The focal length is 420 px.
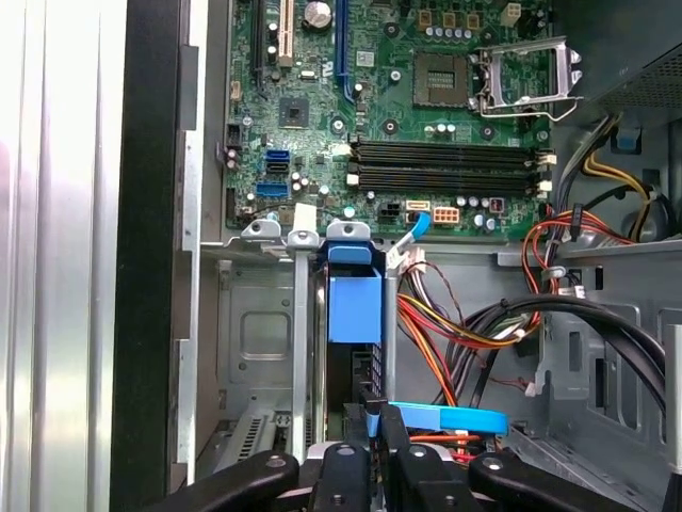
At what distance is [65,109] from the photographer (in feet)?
1.036

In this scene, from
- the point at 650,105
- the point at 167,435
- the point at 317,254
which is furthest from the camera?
the point at 650,105

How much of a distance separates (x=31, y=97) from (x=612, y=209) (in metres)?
0.462

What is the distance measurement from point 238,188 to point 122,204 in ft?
0.532

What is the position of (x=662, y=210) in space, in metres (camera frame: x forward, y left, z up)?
(0.338, -0.261, 0.041)

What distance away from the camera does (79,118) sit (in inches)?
12.45

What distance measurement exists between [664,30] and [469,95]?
121mm

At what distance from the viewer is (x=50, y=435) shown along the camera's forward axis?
30.7 cm

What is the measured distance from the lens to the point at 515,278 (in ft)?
1.087

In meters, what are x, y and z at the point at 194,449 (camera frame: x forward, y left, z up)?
(0.153, 0.054, -0.069)

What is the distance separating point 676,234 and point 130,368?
0.397 metres

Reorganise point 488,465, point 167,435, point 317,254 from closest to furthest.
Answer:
point 488,465 → point 167,435 → point 317,254

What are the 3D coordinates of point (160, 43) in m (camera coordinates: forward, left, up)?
(0.149, 0.065, 0.078)

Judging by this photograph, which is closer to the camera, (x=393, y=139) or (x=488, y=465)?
(x=488, y=465)

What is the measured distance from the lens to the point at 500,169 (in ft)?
1.046

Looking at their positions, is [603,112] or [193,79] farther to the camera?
[603,112]

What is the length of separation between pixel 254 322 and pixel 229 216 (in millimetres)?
82

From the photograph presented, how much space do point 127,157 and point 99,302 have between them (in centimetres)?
20.9

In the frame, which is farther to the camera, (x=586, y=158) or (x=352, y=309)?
(x=586, y=158)

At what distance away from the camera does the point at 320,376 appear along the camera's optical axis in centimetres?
17.2

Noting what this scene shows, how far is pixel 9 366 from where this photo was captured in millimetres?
307

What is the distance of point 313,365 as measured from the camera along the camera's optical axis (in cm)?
17.5

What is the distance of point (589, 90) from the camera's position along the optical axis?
29.3 centimetres
